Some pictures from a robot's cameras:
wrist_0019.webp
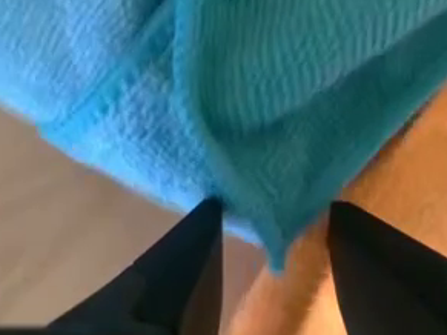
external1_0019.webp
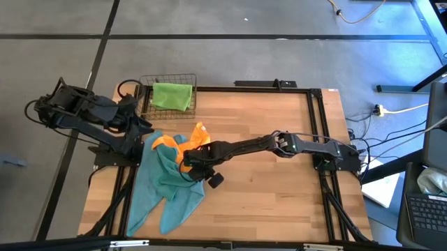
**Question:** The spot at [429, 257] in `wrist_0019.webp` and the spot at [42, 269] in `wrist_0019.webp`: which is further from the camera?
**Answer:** Looks like the spot at [42, 269] in `wrist_0019.webp`.

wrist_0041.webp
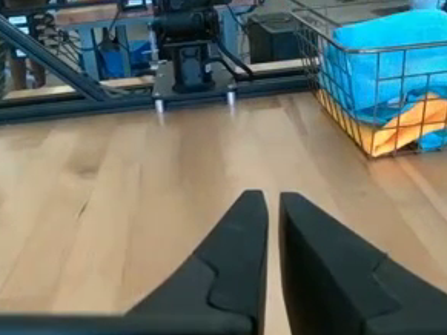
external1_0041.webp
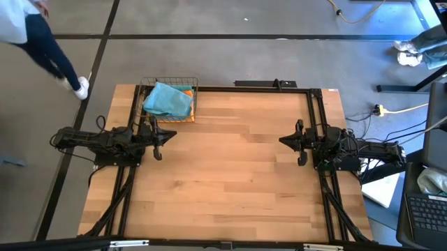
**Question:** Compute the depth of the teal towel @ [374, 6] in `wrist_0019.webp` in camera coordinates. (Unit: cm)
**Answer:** I'd estimate 9.3 cm.

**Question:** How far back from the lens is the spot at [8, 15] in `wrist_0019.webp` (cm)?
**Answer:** 9.3 cm or so.

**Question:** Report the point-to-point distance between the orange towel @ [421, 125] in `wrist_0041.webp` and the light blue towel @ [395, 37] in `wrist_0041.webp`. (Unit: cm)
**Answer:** Straight line: 10.5 cm.

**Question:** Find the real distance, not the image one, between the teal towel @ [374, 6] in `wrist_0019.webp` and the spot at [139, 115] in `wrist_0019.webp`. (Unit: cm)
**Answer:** Straight line: 4.9 cm.

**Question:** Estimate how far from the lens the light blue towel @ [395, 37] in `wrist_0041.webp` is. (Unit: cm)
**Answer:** About 55.9 cm from the camera.

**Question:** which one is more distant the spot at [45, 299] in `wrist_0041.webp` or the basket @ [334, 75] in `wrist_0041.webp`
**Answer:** The more distant is the basket @ [334, 75] in `wrist_0041.webp`.

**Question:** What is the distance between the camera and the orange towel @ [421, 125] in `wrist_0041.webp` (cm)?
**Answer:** 53.8 cm from the camera.

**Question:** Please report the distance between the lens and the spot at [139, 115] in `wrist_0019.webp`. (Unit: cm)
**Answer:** Approximately 9.5 cm.

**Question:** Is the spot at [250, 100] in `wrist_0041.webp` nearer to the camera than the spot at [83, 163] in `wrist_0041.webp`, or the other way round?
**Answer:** Pretty sure it's the spot at [83, 163] in `wrist_0041.webp`.

